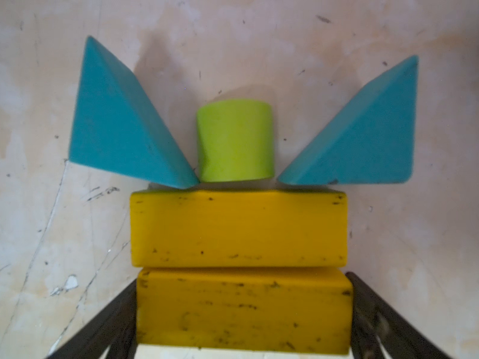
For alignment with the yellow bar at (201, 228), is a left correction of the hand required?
yep
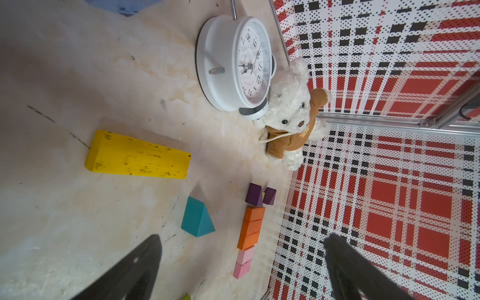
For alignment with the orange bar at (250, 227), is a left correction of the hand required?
nope
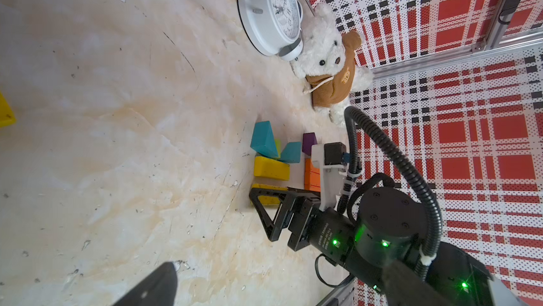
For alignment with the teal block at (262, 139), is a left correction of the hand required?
yep
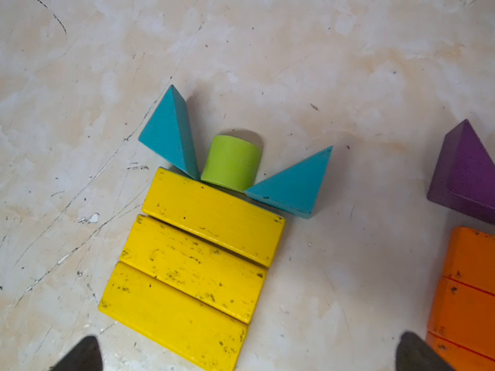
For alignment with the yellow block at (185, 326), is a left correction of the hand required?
yep
